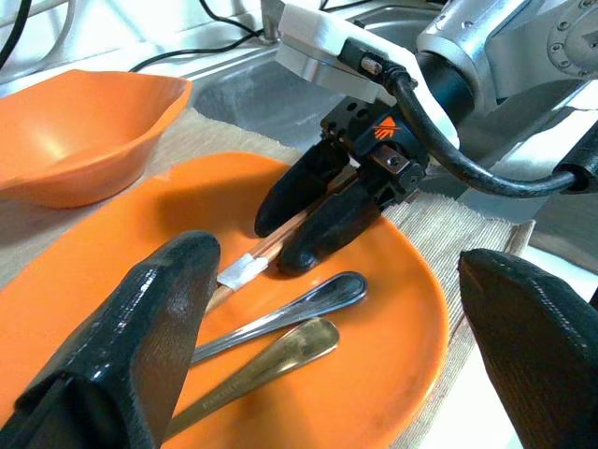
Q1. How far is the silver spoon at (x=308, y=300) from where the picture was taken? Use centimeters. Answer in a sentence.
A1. The silver spoon at (x=308, y=300) lies at roughly 19.0 cm from the camera.

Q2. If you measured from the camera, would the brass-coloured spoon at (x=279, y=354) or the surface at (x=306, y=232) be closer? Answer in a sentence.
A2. Of the surface at (x=306, y=232) and the brass-coloured spoon at (x=279, y=354), the one nearer the lens is the brass-coloured spoon at (x=279, y=354).

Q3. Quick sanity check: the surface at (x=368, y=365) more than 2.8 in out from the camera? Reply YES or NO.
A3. YES

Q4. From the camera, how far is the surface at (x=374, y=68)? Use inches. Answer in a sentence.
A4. The surface at (x=374, y=68) sits 6.0 in from the camera.

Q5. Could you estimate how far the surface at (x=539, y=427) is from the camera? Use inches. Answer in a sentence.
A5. The depth of the surface at (x=539, y=427) is 2.7 in.

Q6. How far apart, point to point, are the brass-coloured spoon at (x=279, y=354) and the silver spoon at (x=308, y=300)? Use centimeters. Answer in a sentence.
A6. The brass-coloured spoon at (x=279, y=354) and the silver spoon at (x=308, y=300) sit about 3.3 cm from each other.

